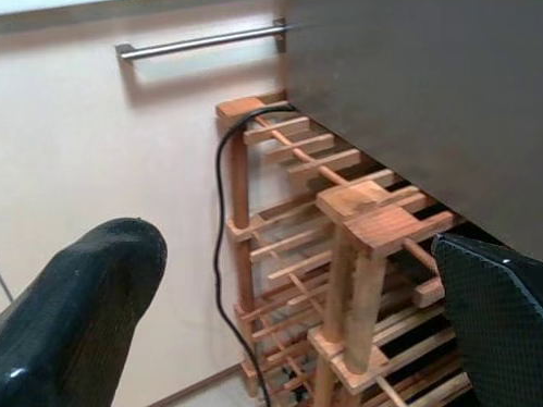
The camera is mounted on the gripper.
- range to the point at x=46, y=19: 37.3 cm
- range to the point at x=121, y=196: 50.3 cm
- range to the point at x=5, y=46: 36.9 cm
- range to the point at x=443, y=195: 34.4 cm
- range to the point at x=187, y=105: 48.0 cm
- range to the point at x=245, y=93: 50.6 cm
